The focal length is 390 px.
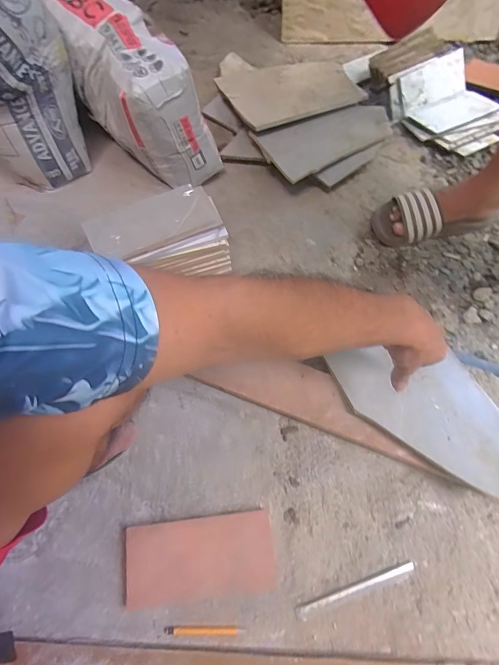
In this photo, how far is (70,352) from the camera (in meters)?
0.20

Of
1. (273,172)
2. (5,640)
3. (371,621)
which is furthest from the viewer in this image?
(273,172)

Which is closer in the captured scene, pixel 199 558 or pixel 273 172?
pixel 199 558

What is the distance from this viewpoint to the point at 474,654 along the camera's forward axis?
502mm

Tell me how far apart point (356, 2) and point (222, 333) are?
4.048 ft

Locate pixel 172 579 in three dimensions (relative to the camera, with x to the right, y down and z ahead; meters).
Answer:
(-0.106, 0.339, 0.536)

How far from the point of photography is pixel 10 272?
0.18 meters

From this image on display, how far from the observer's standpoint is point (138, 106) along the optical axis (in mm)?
683

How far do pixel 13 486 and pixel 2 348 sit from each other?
168 millimetres

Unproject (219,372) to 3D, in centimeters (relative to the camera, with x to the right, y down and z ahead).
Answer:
(-4.9, 6.6, 64.4)

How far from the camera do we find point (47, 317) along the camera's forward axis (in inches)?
7.52

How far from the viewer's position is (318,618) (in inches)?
20.71

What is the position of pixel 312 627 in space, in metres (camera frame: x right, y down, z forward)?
(0.084, 0.395, 0.523)

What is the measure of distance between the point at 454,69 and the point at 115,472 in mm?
1181

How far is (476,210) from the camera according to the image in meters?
0.79

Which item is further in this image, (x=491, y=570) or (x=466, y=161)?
(x=466, y=161)

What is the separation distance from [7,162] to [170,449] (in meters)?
0.69

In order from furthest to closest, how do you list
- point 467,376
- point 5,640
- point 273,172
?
point 273,172 → point 467,376 → point 5,640

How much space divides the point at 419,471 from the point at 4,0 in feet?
3.21

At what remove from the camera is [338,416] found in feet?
2.02

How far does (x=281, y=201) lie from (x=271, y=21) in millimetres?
706

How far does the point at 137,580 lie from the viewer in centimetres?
53.5

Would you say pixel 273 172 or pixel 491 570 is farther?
pixel 273 172
